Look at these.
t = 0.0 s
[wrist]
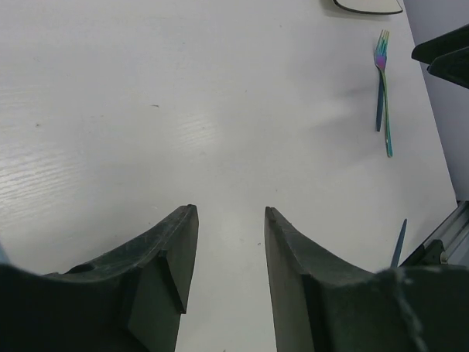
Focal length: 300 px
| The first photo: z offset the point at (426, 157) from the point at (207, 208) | 27.9 cm. |
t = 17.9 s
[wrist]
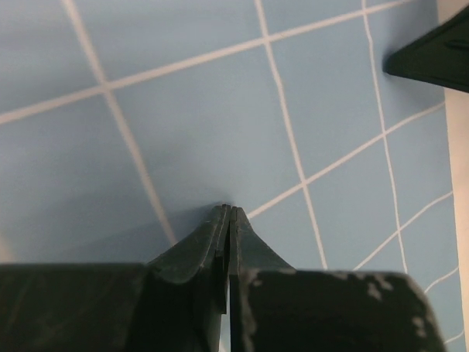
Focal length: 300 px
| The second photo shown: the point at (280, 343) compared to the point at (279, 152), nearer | The point at (280, 343). |
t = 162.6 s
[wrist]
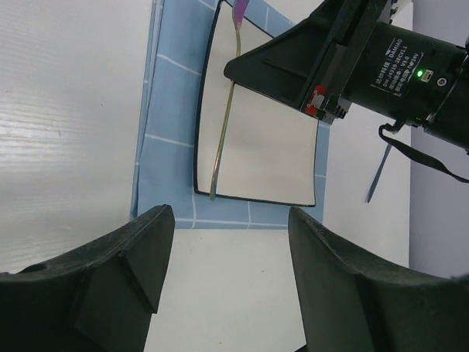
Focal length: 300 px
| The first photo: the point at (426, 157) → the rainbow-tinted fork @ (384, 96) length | 16.5 cm. |
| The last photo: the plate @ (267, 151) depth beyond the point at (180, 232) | 6.1 cm. |
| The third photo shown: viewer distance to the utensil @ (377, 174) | 62.5 cm. |
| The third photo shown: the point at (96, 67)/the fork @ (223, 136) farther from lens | The fork @ (223, 136). |
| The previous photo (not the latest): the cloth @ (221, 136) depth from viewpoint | 15.0 cm. |
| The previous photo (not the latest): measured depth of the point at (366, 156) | 20.7 cm. |
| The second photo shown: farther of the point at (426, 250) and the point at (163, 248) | The point at (426, 250). |
